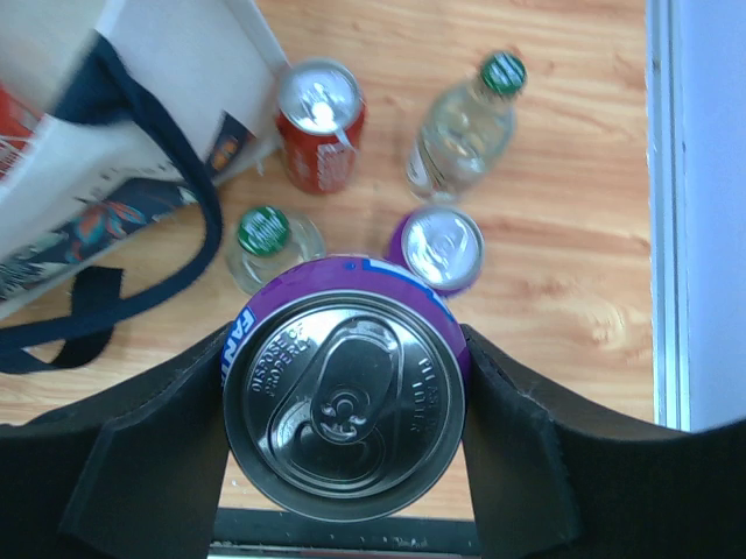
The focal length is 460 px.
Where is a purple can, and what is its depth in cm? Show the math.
Position in the image: (344, 384)
Edge pixels: (345, 256), (345, 521)
Apparent span = 521 − 256 = 265 px
Actual span ≈ 6.6 cm
Depth = focal length × actual span / apparent span = 460 × 6.6 / 265 = 11.5 cm
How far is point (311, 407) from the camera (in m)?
0.105
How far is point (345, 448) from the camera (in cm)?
10.8
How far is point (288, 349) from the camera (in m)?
0.105
